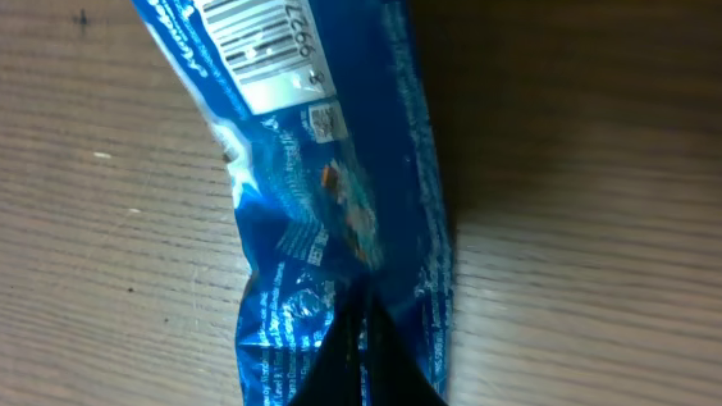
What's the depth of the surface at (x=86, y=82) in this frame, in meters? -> About 0.109 m
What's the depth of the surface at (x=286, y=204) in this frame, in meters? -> About 0.092 m
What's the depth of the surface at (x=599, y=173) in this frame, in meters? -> About 0.097 m
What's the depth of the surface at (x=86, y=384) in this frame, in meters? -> About 0.154 m
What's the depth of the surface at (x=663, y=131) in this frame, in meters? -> About 0.091 m
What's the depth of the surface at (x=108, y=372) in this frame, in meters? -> About 0.149 m
